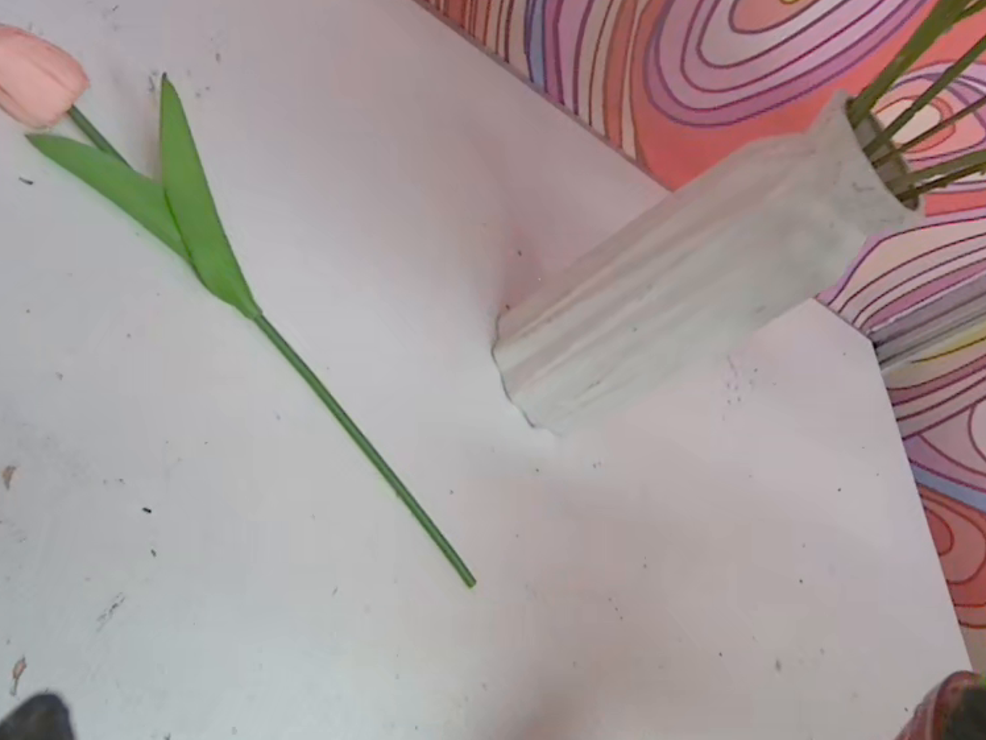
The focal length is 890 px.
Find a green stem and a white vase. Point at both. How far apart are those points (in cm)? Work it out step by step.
Green stem: at (284, 347), depth ≈ 42.7 cm
White vase: at (777, 220), depth ≈ 42.2 cm
Offset across the image ≈ 24.3 cm
Depth offset = 42.7 - 42.2 = 0.5 cm
Total distance = sqrt(offset across the image^2 + depth offset^2) = sqrt(24.3^2 + 0.5^2) = 24.3 cm
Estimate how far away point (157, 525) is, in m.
0.348
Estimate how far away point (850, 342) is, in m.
0.949
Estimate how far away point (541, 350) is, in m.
0.513
